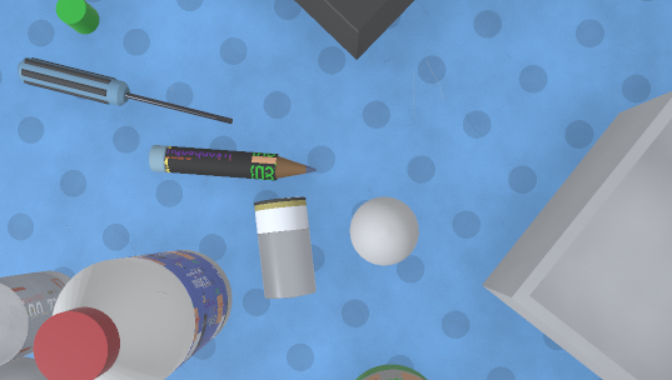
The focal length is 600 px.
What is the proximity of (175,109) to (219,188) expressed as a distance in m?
0.058

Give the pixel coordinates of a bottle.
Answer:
(133,321)

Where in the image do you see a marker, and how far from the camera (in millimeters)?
(223, 163), 382 millimeters

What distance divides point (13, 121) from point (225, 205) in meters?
0.156

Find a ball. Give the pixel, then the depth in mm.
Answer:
(384, 230), 353 mm

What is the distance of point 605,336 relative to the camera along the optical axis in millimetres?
386

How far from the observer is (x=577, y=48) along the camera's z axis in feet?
1.316

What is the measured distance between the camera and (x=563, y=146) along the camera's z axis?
0.397 m

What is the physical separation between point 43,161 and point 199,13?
0.478ft

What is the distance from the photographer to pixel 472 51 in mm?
402

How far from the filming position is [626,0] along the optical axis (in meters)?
0.402

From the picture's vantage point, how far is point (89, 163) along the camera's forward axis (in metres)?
0.401

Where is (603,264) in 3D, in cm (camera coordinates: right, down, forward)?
(17.2, 4.8, 38.9)

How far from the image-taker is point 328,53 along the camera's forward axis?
0.403 meters

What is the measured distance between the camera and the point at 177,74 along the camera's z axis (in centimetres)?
40.4

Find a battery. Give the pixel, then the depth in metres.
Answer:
(284, 248), 0.363 metres

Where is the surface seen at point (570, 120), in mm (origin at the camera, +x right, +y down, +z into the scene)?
(152, -45, 398)
